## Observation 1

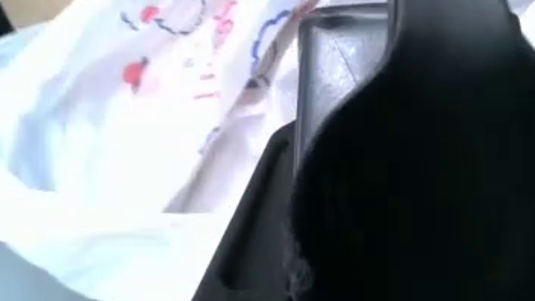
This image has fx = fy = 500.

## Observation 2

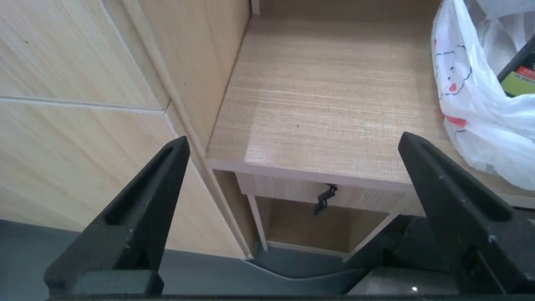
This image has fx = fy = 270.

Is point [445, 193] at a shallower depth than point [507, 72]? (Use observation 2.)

Yes

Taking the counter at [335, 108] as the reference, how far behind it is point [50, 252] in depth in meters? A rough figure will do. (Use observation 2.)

About 0.61 meters further away.

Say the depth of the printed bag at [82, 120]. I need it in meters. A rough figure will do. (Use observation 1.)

0.27 meters from the camera.

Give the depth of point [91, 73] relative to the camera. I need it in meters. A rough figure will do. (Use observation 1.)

Looks like 0.27 meters.

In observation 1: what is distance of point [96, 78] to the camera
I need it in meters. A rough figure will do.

The depth is 0.27 meters.

